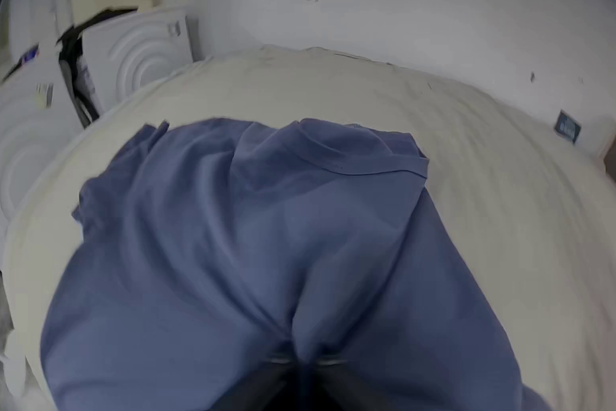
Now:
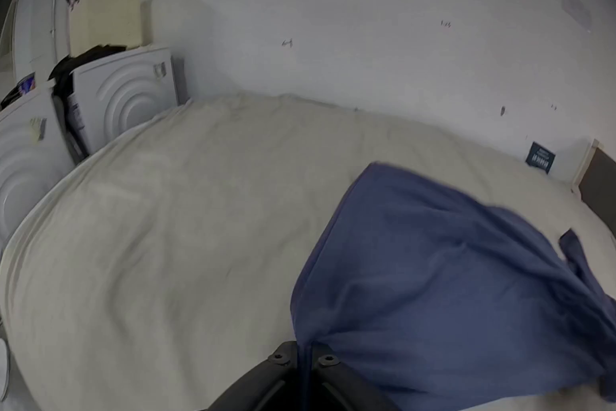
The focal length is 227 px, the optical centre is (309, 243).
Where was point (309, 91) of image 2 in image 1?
[336, 46]
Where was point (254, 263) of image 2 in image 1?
hidden
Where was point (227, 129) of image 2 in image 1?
[261, 73]
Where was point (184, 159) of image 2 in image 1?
[219, 97]
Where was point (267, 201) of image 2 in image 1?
hidden
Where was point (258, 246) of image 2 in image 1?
hidden
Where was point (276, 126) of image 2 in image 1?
[315, 71]
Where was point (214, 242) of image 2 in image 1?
hidden
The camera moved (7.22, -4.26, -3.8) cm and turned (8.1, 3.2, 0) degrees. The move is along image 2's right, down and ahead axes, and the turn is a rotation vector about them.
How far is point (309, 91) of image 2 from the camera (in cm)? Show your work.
In image 1: (336, 46)
Lens distortion: too large to triangulate
Depth ~ 88.1 cm
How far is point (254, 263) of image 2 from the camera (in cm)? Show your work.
In image 1: hidden, so can't triangulate
Depth ~ 23.5 cm
